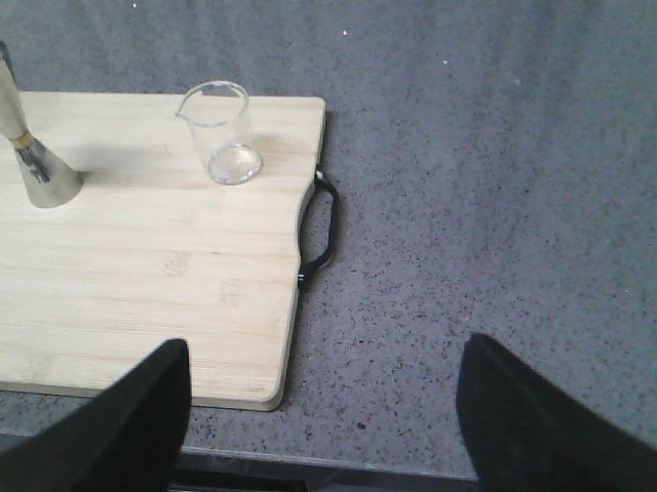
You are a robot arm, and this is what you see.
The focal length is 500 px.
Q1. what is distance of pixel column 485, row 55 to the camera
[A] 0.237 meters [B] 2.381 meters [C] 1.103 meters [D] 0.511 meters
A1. [D]

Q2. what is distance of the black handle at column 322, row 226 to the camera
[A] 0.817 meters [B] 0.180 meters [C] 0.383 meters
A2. [C]

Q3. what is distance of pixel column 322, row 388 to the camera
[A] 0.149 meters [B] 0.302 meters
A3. [B]

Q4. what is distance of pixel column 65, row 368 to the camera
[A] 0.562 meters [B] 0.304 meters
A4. [B]

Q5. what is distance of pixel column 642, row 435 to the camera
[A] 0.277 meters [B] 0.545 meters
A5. [A]

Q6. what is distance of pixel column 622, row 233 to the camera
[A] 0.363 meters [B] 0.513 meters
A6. [A]

